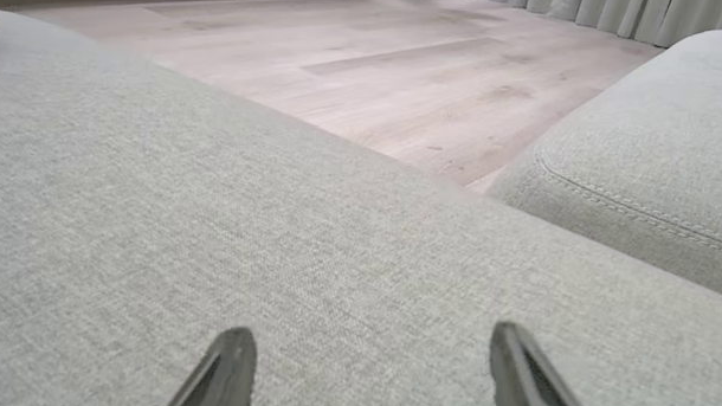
Q: Is the spot at pixel (x=6, y=367) less than 0.06 m away from where the picture was taken?
A: Nope.
Q: Is the spot at pixel (x=620, y=296) less than 0.3 m away from where the picture was taken?
A: Yep.
Q: Is the spot at pixel (x=623, y=32) less than 2 m away from where the picture was taken?
A: Nope.
Q: Is the spot at pixel (x=421, y=23) less than 6 m away from where the picture was taken?
A: Yep.
Q: Is the spot at pixel (x=468, y=59) less than 3 m away from where the picture was taken?
A: Yep.
Q: Is the spot at pixel (x=617, y=0) less than 8 m away from where the picture was taken?
A: Yep.
Q: How much distance separates the camera from the spot at pixel (x=474, y=42) (metres)? Number only.
A: 2.51
